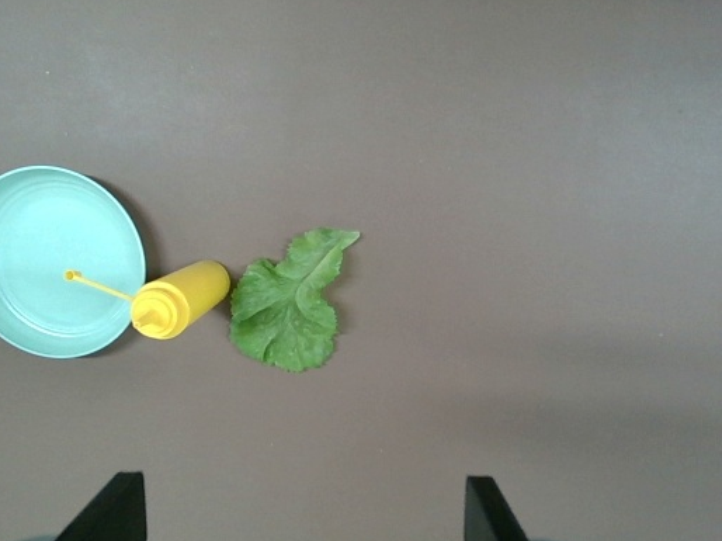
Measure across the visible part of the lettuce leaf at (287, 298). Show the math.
True span ≈ 14.1 cm
Opposite edges: (273, 365), (302, 234)
Apparent span = sqrt((302 - 273)^2 + (365 - 234)^2) = 134 px
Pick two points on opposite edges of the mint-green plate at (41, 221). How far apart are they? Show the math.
True span ≈ 19.6 cm
Opposite edges: (18, 346), (81, 175)
Apparent span = sqrt((81 - 18)^2 + (346 - 175)^2) = 182 px
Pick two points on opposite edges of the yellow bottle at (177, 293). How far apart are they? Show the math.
True span ≈ 4.4 cm
Opposite edges: (170, 275), (190, 323)
Apparent span = sqrt((190 - 170)^2 + (323 - 275)^2) = 52 px
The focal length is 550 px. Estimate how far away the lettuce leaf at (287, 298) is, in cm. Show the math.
Distance from the camera = focal length * true span / apparent span = 550 * 14.1 / 134 = 57.9 cm
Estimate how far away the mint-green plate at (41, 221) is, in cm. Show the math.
Distance from the camera = focal length * true span / apparent span = 550 * 19.6 / 182 = 59.2 cm
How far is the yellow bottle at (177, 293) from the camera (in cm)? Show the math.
Distance from the camera = focal length * true span / apparent span = 550 * 4.4 / 52 = 46.5 cm
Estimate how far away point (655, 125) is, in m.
0.517
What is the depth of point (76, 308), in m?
0.577
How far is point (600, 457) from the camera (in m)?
0.580
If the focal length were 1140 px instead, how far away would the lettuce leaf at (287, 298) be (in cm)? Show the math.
Distance from the camera = focal length * true span / apparent span = 1140 * 14.1 / 134 = 120.0 cm
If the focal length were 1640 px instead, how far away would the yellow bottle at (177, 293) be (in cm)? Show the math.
Distance from the camera = focal length * true span / apparent span = 1640 * 4.4 / 52 = 138.8 cm
